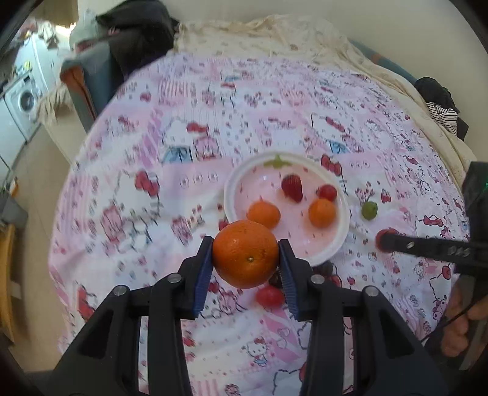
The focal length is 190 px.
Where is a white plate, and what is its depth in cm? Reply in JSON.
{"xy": [335, 243], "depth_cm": 24.2}
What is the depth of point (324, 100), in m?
0.472
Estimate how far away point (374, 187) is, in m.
0.317
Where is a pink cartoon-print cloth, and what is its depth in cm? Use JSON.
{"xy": [152, 198], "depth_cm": 24.6}
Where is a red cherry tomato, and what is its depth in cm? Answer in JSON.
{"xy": [328, 191], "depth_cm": 27.9}
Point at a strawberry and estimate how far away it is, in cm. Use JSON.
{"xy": [292, 187], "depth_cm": 28.6}
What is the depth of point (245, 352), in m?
0.153
